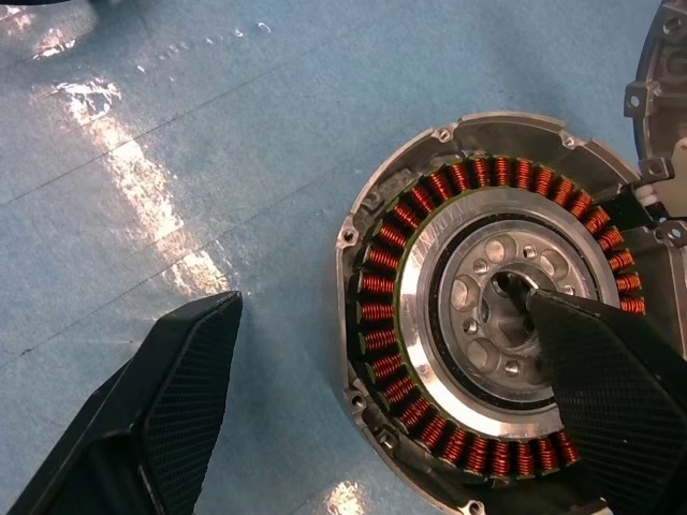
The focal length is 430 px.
Operator: Need depth of the motor housing at pixel (x=429, y=354) from the camera.
A: 0.063 meters
B: 0.100 meters
Robot: B
Operator: Need depth of the point at (x=554, y=333) from the camera.
A: 0.163 meters
B: 0.087 meters
Robot: B
Operator: Need depth of the point at (x=337, y=100) from the camera.
A: 0.065 meters
B: 0.033 meters
C: 0.131 meters
Robot: C
Operator: Need depth of the point at (x=433, y=350) from the camera.
A: 0.100 meters
B: 0.053 meters
Robot: A
Operator: Need depth of the point at (x=325, y=461) from the camera.
A: 0.108 meters
B: 0.055 meters
Robot: A
Operator: Need depth of the point at (x=330, y=487) from the camera.
A: 0.011 meters
B: 0.107 meters
C: 0.023 meters
D: 0.050 meters
Robot: B
